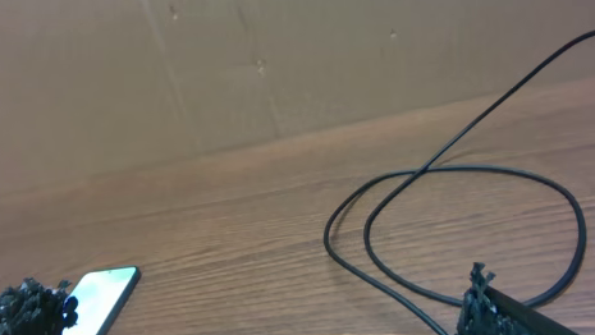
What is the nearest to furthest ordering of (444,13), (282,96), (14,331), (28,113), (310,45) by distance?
(14,331) → (444,13) → (310,45) → (282,96) → (28,113)

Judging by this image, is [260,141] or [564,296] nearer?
[564,296]

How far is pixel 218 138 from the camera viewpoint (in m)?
0.68

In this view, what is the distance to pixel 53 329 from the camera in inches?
3.50

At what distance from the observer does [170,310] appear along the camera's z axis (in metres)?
0.38

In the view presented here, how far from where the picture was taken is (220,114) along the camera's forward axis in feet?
2.17

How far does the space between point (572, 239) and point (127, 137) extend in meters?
0.64

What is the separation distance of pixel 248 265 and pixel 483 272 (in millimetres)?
207

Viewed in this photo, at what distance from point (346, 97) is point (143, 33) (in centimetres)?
32.4

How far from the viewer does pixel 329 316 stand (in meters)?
0.33

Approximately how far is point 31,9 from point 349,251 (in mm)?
618

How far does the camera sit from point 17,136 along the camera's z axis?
73.9cm

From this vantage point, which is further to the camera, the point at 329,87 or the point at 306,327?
the point at 329,87

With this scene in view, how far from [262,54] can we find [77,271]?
38.4 centimetres

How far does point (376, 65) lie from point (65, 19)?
48.6 centimetres

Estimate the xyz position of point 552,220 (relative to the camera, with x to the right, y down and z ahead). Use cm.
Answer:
(20.7, 4.3, 35.6)

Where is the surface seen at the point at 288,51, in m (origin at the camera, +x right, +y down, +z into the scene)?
(-0.014, -0.169, 0.599)

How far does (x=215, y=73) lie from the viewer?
630 millimetres

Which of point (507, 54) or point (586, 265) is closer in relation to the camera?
point (586, 265)

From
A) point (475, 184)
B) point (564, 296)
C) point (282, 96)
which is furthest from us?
point (282, 96)

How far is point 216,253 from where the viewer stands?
44.3 centimetres

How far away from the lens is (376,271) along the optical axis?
1.178 ft

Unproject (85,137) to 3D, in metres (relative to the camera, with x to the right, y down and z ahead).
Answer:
(-0.385, -0.054, 0.719)
